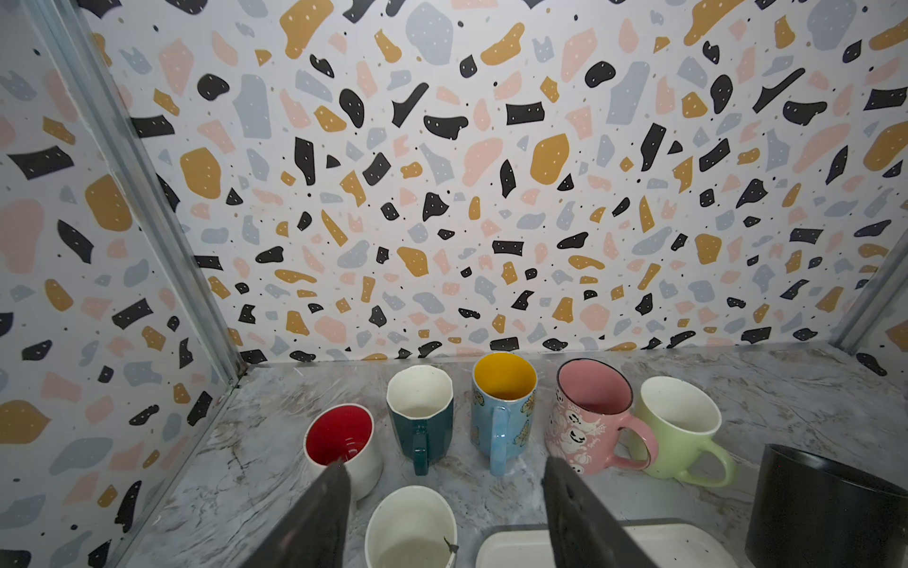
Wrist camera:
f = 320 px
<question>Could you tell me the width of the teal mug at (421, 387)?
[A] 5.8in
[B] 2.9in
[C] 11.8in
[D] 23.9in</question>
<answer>B</answer>
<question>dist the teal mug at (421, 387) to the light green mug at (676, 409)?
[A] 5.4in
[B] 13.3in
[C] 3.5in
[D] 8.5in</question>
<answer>B</answer>
